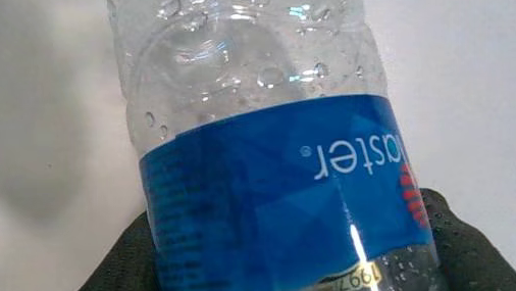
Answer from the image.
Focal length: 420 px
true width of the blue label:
0.028 meters
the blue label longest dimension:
0.046 meters
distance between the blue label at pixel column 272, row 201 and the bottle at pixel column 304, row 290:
0.014 meters
